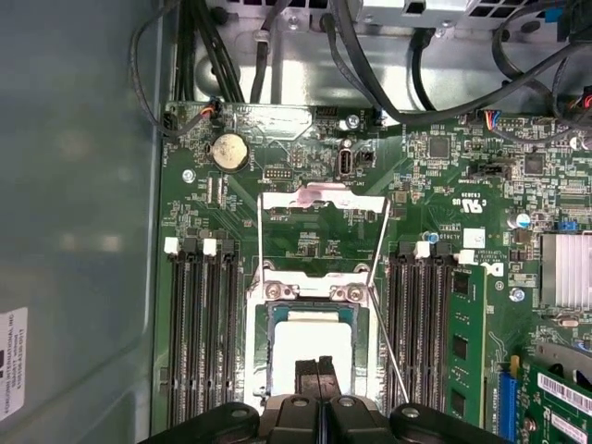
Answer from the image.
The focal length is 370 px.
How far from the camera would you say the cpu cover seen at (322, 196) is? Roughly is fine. 17 centimetres.
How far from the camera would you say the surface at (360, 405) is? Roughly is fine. 11 centimetres.
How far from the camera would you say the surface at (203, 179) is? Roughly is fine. 21 centimetres.
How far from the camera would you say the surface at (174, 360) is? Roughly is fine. 21 centimetres.
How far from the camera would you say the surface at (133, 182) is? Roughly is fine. 18 centimetres.
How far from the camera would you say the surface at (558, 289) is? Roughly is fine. 20 centimetres.
